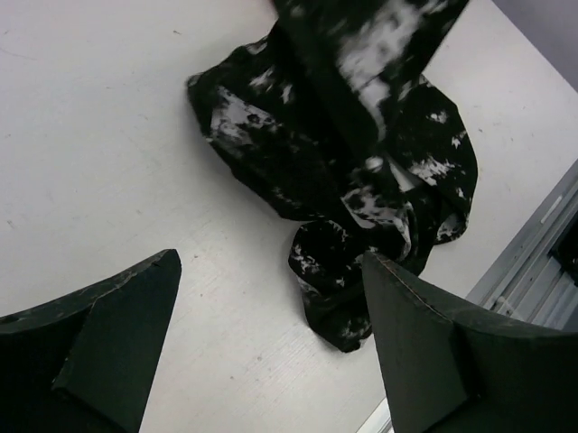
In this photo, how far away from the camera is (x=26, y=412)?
0.223ft

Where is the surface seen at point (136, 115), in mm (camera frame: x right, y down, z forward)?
(-175, -126, 425)

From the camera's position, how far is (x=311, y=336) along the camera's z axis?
406mm

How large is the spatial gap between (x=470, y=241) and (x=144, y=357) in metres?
0.500

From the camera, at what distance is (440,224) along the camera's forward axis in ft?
1.524

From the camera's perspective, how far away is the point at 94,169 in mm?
394

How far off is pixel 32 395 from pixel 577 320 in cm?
66.6

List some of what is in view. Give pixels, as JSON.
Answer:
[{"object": "black trousers", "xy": [353, 171]}]

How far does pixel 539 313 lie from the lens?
50.2 centimetres

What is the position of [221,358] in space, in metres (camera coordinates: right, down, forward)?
(-0.064, 0.147, 0.373)

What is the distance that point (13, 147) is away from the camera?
37.8cm

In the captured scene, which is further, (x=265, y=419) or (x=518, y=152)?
(x=518, y=152)

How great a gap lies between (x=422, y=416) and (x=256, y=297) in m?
0.323

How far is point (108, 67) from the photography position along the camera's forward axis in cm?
43.4

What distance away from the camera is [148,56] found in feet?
1.485

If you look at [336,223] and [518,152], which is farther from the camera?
[518,152]

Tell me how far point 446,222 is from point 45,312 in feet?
1.555

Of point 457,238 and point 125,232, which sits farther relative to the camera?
point 457,238
